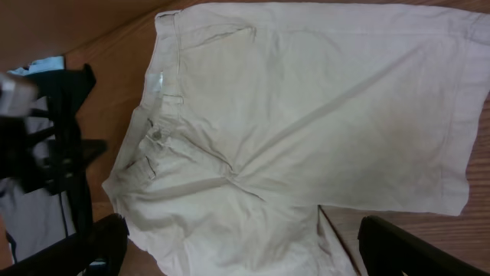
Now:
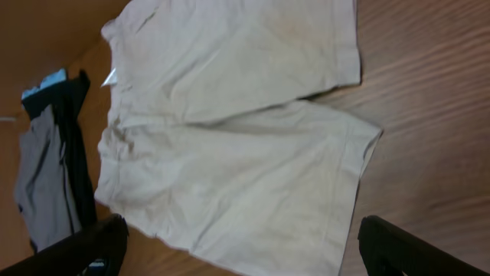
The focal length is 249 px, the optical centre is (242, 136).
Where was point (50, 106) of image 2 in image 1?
[44, 98]
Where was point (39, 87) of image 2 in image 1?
[27, 70]
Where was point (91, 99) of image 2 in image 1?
[96, 99]
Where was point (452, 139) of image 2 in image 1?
[473, 242]
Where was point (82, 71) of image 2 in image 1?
[87, 66]
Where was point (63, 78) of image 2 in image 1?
[60, 67]
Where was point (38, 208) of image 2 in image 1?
[22, 206]
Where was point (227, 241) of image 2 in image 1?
out of view
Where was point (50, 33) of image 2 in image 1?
[58, 23]
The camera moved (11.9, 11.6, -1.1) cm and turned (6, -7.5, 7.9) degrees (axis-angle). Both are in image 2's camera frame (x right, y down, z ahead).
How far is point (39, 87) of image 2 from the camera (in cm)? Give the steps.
Same point in image 1: (27, 70)
Lens distortion: small
Without the rotation = (27, 70) rotated by (-6, 7.5, -7.9) degrees = (77, 127)
Parallax in y = 127 - 87 = 40 px
Pixels from centre = 127 - 136 = -9 px
Depth = (focal length × move down - pixels from centre × move ahead) / parallax = (249 × 11.6 - (-9) × (-1.1)) / 40 = (2888.4 - 9.9) / 40 = 2878.5 / 40 = 72.0 cm
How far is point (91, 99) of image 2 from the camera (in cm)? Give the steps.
Same point in image 1: (96, 99)
Lens distortion: small
Without the rotation = (96, 99) rotated by (-6, 7.5, -7.9) degrees = (136, 144)
Parallax in x = 136 - 91 = 45 px
Pixels from centre = 136 - 242 = -106 px
Depth = (focal length × move right - pixels from centre × move ahead) / parallax = (249 × 11.9 - (-106) × (-1.1)) / 45 = (2963.1 - 116.6) / 45 = 2846.5 / 45 = 63.3 cm
